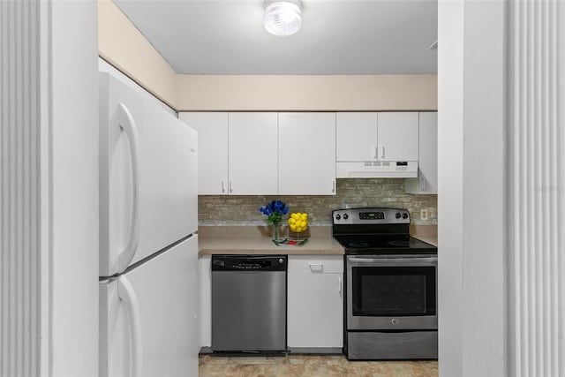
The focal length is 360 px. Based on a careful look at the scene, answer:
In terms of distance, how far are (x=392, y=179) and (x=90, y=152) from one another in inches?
121

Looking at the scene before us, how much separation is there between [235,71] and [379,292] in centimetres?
212

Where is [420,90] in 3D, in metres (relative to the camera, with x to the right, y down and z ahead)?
(1.20, -0.85, 3.11)

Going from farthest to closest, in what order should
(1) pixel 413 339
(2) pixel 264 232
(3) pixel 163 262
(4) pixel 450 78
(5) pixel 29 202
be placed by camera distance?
(2) pixel 264 232
(1) pixel 413 339
(3) pixel 163 262
(4) pixel 450 78
(5) pixel 29 202

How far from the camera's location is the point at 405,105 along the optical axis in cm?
310

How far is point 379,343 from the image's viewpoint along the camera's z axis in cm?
276

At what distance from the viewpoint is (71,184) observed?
0.64 m

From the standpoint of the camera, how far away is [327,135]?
310 centimetres

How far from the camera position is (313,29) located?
216 cm

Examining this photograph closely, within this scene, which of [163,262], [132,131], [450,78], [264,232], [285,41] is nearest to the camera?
[450,78]

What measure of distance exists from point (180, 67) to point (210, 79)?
0.28 metres

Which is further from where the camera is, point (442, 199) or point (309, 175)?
point (309, 175)

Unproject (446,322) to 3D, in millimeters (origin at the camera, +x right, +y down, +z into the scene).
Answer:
(323, 265, 707)

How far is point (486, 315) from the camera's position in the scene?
581 millimetres

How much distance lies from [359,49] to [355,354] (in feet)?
7.42

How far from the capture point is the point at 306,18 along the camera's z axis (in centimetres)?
201

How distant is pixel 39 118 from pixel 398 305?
2.73 m

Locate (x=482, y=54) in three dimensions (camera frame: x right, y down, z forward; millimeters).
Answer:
(324, -218, 581)

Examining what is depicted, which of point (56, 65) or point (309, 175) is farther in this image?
point (309, 175)

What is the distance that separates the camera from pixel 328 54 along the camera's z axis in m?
2.59

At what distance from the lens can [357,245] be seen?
9.52 ft

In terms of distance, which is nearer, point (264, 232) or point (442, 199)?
point (442, 199)

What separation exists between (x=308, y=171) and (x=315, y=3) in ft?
4.86
